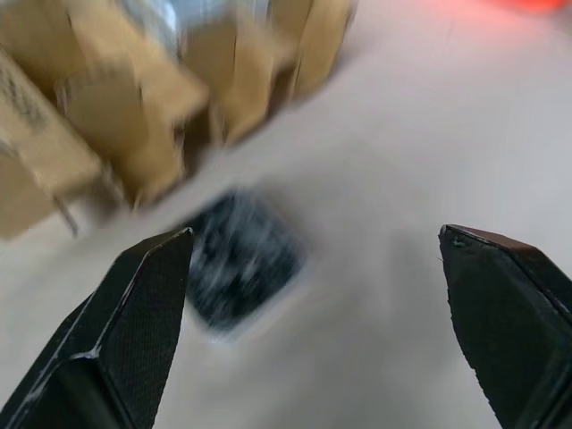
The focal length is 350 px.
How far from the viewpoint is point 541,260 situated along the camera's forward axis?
70mm

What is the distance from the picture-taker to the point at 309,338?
125mm

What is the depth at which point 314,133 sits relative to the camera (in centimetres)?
17.5

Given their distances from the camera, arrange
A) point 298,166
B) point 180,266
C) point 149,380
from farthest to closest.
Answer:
point 298,166 > point 180,266 > point 149,380

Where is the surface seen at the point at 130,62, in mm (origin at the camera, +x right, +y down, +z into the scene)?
(-58, -59, 135)

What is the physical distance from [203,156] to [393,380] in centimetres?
11.8

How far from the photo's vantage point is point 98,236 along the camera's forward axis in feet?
0.450

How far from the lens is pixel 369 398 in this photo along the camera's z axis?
0.369 feet

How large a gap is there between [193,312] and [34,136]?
3.10 inches

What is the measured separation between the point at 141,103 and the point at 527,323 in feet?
0.434

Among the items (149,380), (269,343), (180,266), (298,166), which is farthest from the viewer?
(298,166)

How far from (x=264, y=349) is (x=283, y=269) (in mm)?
29

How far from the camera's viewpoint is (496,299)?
0.073 meters

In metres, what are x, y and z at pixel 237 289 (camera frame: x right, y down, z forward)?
(-0.014, 0.024, 0.114)

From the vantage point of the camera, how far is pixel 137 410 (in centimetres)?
6.5

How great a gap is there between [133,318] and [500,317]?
2.84 inches

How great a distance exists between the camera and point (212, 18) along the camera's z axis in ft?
0.452

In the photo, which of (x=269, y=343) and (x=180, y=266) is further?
(x=269, y=343)

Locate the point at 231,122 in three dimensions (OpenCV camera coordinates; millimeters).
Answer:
(-21, -39, 149)

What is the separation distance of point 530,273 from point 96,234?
139 millimetres

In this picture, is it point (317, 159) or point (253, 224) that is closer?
point (253, 224)

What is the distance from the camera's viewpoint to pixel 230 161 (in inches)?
6.36
